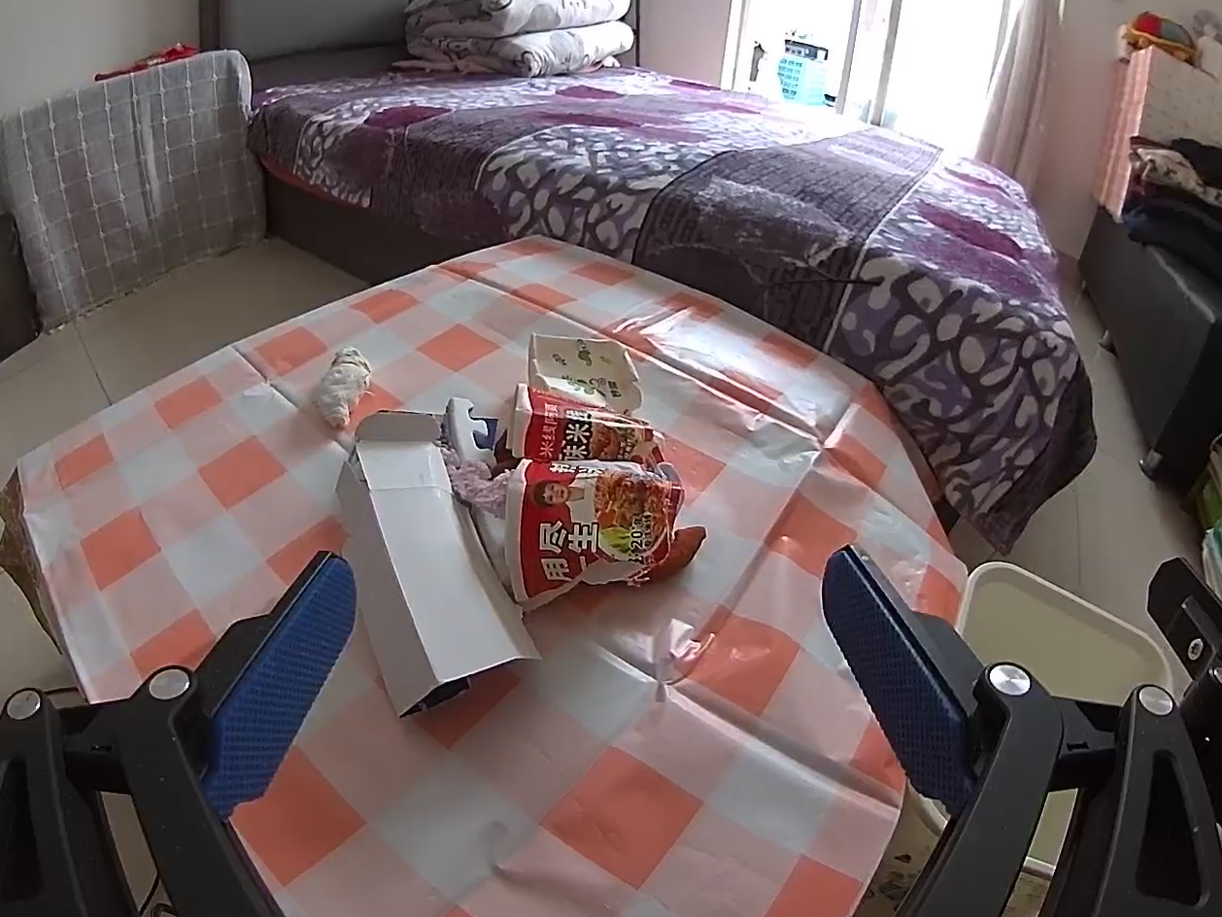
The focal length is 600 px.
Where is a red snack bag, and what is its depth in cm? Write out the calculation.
Pixel: (550, 427)
Edges: (511, 421), (651, 431)
Apparent size = √((651 − 511)² + (431 − 421)²) = 140 px
Physical size ≈ 8.8 cm
Distance = focal length × physical size ÷ apparent size = 600 × 8.8 ÷ 140 = 37.7 cm
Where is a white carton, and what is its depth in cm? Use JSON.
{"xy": [442, 621], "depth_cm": 24.9}
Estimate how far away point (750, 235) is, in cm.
64.8
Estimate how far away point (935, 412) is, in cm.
54.7
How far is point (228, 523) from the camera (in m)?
0.34
